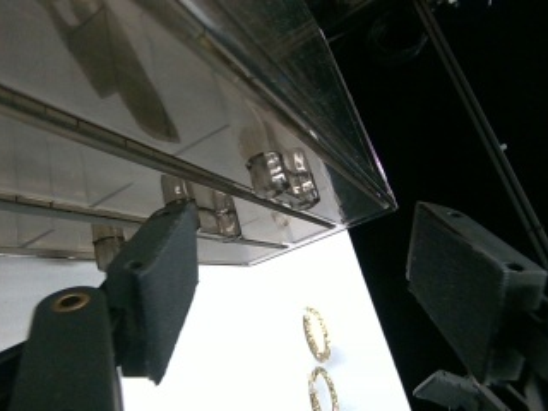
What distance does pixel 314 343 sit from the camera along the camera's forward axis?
30.3 centimetres

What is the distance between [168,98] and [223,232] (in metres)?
0.083

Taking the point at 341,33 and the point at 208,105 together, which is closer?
the point at 208,105

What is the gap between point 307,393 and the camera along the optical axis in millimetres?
262

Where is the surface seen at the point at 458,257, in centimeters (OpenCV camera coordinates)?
(3.9, 1.1, 7.8)

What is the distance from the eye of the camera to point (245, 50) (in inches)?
2.69

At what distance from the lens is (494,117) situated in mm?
1057

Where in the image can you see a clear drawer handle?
(283, 177)

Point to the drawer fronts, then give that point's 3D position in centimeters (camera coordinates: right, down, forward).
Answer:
(122,103), at (-3.0, -2.0, 7.3)

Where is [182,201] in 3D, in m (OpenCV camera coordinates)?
(-0.024, -0.001, 0.099)

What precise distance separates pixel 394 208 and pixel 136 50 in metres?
0.178

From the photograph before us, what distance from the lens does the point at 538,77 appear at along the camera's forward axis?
1.025 meters

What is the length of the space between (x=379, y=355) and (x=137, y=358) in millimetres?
434

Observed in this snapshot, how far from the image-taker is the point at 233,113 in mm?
85

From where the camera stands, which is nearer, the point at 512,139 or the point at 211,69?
the point at 211,69

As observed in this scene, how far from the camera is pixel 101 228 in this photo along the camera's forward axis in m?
0.112

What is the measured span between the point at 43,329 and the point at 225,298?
170 millimetres

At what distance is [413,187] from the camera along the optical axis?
1128 mm

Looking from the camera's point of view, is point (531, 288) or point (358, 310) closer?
point (531, 288)
